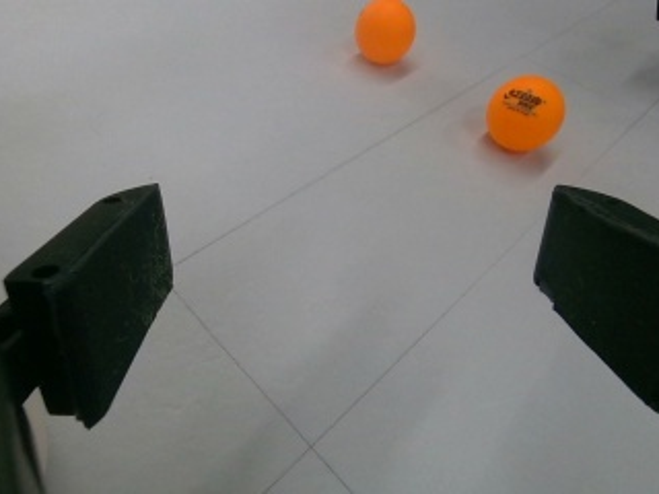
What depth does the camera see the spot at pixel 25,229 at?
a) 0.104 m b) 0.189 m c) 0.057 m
b
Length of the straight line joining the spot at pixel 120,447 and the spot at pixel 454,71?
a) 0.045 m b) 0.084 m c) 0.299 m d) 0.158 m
c
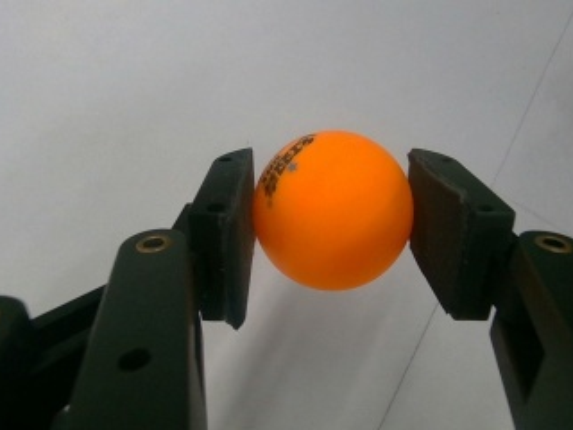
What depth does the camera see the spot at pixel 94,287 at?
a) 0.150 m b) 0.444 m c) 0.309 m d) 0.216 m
a
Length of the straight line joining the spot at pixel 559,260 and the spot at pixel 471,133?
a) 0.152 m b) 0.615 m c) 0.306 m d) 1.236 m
a
